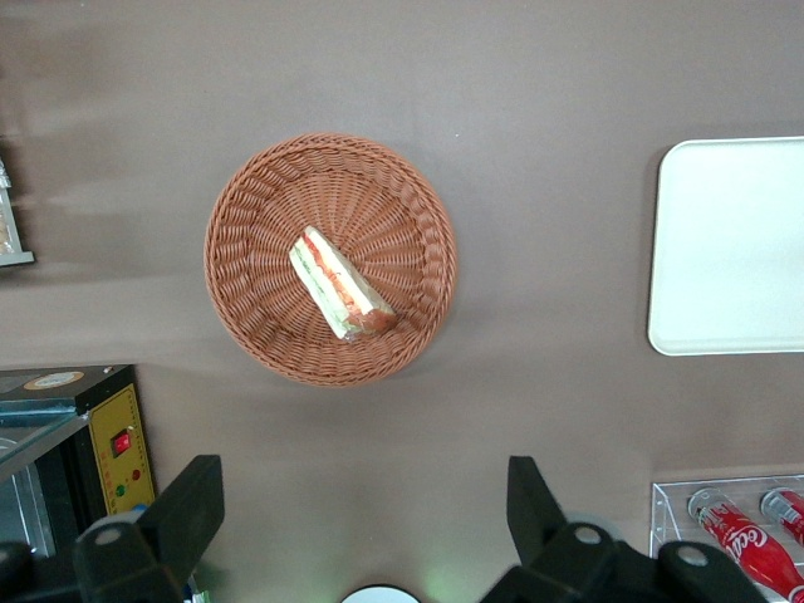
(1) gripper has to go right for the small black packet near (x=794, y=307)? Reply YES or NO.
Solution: I can't spot any small black packet.
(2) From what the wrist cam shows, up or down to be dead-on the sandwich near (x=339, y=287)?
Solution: up
